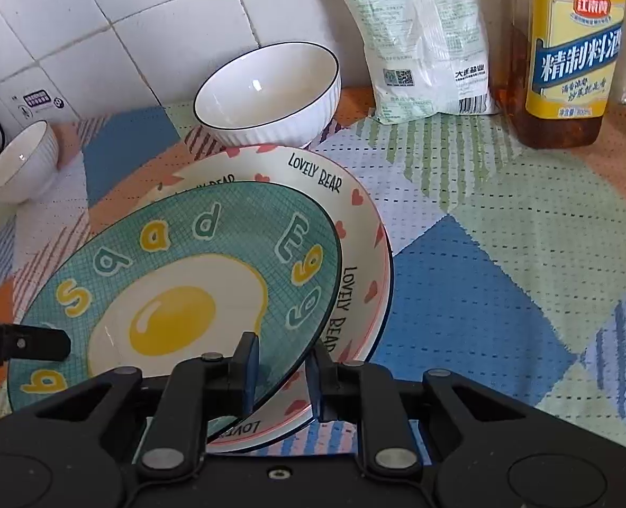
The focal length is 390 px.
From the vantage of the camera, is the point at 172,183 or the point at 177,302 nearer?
the point at 177,302

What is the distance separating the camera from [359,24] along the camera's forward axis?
25.4 cm

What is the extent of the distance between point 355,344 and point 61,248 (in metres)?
0.326

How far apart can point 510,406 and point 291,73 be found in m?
0.315

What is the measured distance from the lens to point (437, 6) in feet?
0.747

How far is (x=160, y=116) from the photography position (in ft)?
1.325

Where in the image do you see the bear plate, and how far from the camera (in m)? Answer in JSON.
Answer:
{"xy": [353, 228], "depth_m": 0.222}

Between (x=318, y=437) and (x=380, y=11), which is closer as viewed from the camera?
(x=318, y=437)

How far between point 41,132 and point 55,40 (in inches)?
4.90

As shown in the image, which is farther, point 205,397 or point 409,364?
point 409,364

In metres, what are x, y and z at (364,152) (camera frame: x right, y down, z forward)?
(0.041, -0.080, 0.303)

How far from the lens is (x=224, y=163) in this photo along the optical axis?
0.899ft

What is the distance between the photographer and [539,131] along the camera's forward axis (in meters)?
0.252

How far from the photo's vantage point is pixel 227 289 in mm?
201

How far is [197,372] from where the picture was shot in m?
0.088

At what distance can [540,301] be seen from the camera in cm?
20.8

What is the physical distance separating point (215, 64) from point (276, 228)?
0.824 ft

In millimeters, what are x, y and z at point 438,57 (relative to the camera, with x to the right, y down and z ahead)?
(91, -138, 245)
